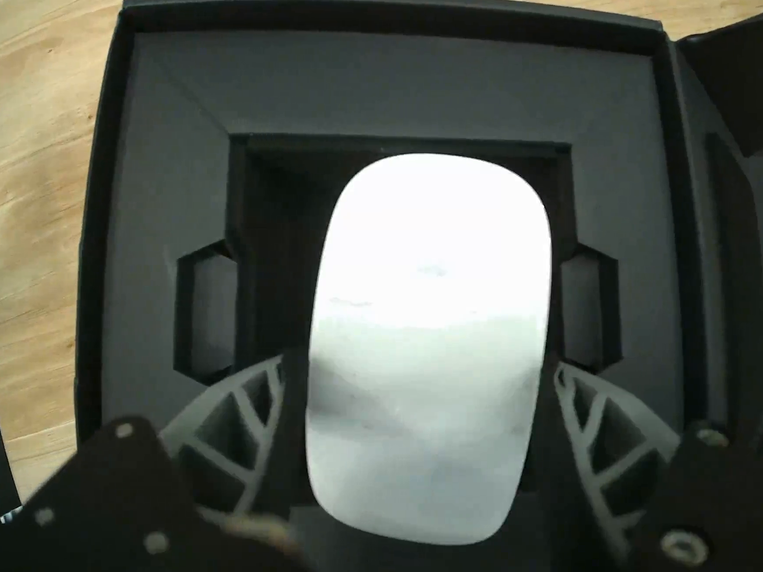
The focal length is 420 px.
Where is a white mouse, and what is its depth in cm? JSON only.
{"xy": [429, 321], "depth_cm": 10.1}
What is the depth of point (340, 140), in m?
0.146
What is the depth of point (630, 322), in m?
0.149
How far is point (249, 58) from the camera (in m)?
0.147
